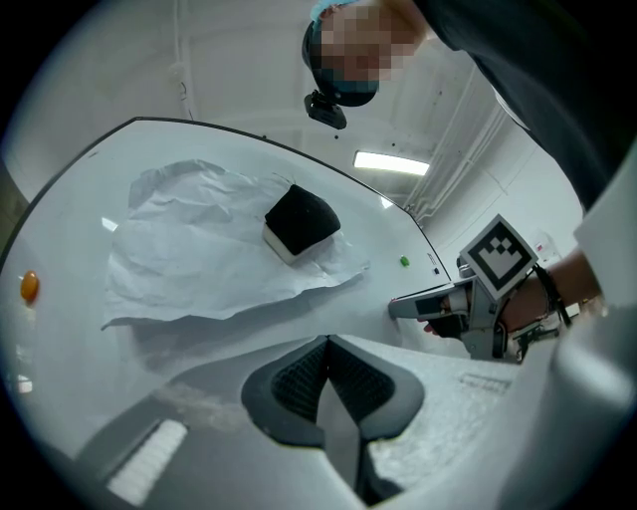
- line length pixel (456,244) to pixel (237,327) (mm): 3687
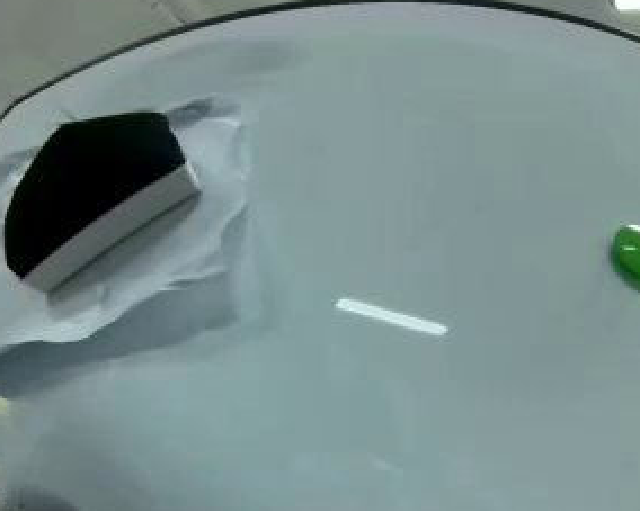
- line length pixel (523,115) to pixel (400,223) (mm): 128
